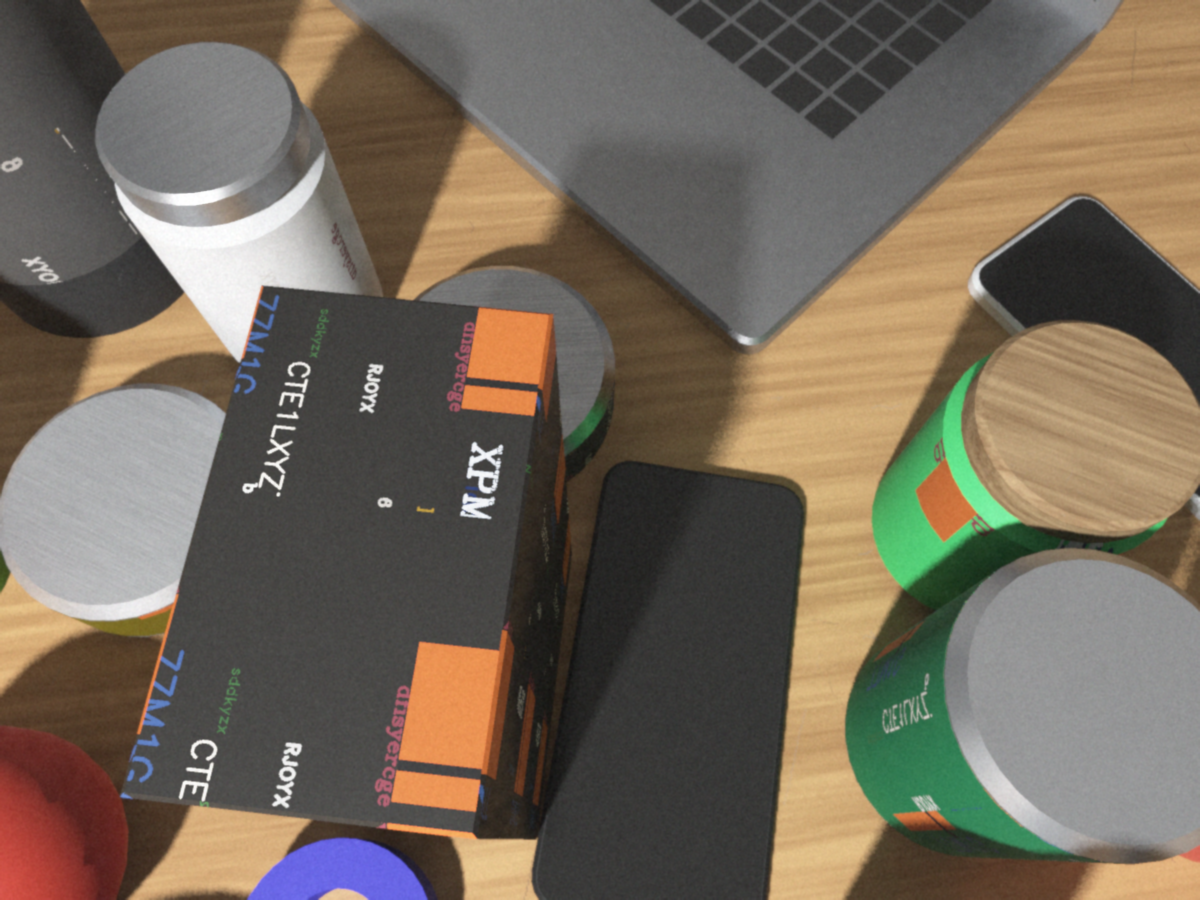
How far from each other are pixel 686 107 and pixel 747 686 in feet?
0.799

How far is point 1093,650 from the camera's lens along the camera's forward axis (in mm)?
234

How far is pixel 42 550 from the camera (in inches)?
12.57

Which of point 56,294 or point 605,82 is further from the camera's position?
point 605,82

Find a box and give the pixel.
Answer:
[372,575]

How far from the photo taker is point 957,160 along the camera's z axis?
409mm

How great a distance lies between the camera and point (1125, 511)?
9.96 inches

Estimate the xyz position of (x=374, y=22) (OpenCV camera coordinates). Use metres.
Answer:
(-0.101, -0.191, 0.435)

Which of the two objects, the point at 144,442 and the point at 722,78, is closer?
the point at 144,442

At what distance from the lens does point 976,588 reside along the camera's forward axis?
24.5 cm

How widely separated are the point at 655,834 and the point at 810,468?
0.143m

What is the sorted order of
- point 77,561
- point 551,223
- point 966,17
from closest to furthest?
1. point 77,561
2. point 551,223
3. point 966,17

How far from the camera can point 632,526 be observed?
13.83 inches

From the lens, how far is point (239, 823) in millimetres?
321

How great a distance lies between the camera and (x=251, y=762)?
16.0cm

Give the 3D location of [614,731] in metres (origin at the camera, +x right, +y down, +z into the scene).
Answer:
(0.005, 0.094, 0.325)

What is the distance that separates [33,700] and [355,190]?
23.1 centimetres

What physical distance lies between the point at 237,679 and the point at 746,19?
37.7cm
